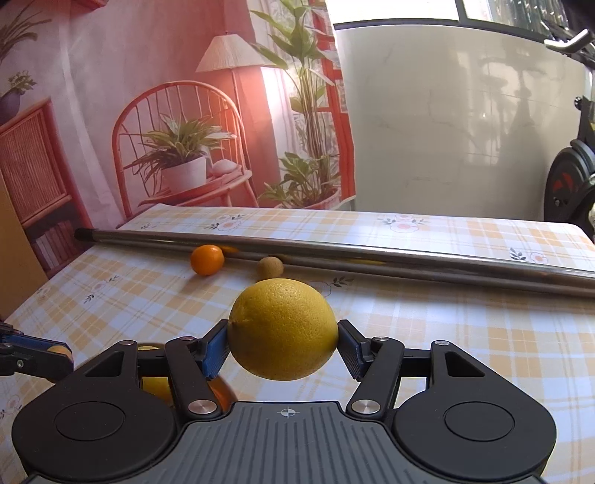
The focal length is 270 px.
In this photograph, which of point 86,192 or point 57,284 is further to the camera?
point 86,192

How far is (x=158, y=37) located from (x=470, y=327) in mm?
905

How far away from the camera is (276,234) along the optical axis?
37.8 cm

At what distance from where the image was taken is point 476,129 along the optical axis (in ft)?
2.965

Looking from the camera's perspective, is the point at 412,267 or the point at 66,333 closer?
the point at 412,267

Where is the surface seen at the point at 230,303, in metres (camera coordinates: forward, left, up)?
(0.271, 0.053, -0.043)

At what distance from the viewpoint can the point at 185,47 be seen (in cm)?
58.2

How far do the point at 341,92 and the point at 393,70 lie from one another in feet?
0.934

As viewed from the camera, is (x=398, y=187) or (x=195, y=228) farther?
(x=398, y=187)

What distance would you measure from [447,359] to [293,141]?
3.134 feet

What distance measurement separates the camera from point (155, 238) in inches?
15.51

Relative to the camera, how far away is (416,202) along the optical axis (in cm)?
120.3

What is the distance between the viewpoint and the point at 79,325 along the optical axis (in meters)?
0.276

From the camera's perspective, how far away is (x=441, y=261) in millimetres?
221

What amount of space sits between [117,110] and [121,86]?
0.069 meters

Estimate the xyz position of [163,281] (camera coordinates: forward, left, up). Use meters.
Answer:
(0.327, 0.152, -0.026)

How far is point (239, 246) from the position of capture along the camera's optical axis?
319mm

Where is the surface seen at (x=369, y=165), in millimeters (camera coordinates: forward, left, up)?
(1202, -396, 444)

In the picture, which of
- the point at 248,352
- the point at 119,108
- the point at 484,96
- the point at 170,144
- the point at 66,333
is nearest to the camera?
the point at 248,352

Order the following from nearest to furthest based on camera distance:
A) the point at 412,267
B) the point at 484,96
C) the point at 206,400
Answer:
1. the point at 206,400
2. the point at 412,267
3. the point at 484,96

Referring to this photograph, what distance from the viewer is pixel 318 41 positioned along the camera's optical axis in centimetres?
80.1

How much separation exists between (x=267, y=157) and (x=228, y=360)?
0.802 meters

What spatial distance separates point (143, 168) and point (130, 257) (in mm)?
393
